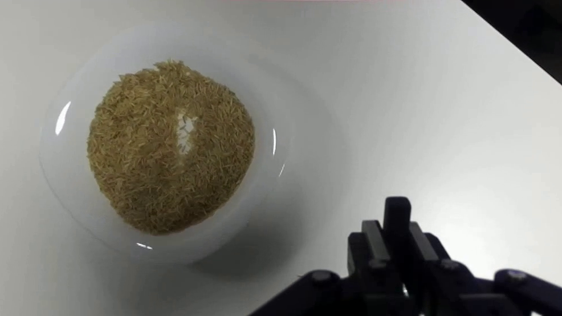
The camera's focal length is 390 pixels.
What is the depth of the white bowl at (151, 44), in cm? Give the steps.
Physical size ≈ 21.8 cm
Opposite edges: (96, 237), (232, 46)
Size in pixels = √((232 − 96)² + (237 − 46)²) = 234 px
Distance from the camera = focal length × physical size / size in pixels = 390 × 21.8 / 234 = 36.3 cm
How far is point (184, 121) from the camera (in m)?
0.391
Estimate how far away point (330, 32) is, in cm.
40.2
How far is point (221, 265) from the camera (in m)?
0.386
